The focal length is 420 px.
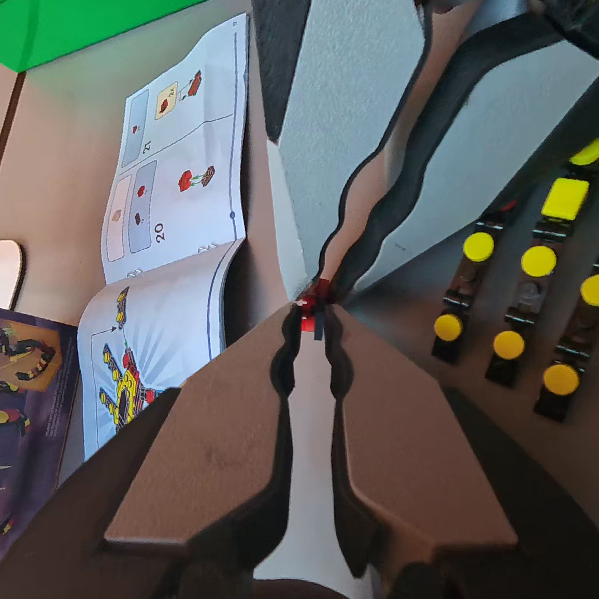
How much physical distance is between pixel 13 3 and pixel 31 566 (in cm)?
39.1

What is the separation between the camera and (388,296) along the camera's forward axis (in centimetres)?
15.2

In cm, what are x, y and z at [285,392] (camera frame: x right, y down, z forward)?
(-0.3, 2.5, 10.7)

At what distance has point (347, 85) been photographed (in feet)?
0.323

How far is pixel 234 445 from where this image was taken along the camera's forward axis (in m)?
0.078

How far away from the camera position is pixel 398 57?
9.4cm

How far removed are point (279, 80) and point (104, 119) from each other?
25.8 centimetres

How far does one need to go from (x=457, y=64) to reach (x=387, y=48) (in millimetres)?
20

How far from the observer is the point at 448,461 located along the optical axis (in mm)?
73

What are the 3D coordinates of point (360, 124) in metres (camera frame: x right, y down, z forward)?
(0.015, -0.041, 0.104)

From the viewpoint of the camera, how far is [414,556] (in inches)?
2.33

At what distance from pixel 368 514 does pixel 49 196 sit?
343 mm

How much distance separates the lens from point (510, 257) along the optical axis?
0.132m

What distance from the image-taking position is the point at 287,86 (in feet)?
0.326

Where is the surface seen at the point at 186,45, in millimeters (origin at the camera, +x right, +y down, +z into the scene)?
(-67, -150, 276)

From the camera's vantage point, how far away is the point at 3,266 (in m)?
0.328
